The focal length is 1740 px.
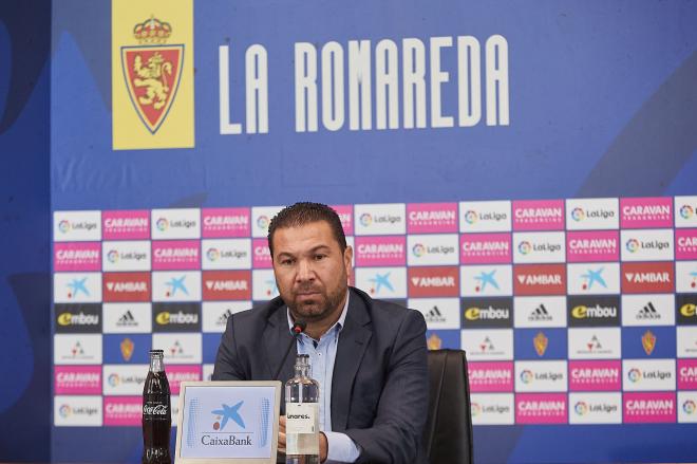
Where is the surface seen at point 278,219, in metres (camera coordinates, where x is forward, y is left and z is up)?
(4.38, 0.18, 0.03)

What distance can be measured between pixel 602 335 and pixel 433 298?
2.32 feet

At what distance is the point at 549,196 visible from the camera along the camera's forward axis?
7154mm

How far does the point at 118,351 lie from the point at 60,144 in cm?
95

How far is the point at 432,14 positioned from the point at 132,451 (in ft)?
7.34

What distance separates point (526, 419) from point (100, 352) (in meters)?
1.84

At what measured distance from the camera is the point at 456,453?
4.55 metres

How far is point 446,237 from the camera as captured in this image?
283 inches

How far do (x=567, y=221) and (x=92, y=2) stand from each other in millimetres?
2268

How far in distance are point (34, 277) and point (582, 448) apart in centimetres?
246

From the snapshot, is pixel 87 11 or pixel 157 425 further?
pixel 87 11

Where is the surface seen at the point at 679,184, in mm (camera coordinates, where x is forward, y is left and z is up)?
(7062, -1340, 192)

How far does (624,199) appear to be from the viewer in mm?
7074

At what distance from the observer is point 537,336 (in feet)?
23.3

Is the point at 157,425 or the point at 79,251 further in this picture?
the point at 79,251

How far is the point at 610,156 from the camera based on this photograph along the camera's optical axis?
7.11 meters

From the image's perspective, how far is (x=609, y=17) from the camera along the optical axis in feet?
23.5

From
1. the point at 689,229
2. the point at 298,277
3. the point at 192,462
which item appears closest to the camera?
the point at 192,462

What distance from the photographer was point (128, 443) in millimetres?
7408

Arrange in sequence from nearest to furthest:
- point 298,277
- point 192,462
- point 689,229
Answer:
point 192,462, point 298,277, point 689,229

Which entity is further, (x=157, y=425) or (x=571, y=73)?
(x=571, y=73)

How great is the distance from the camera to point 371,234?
23.9 feet

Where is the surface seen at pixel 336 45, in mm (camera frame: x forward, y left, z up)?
(7351, 51, 783)
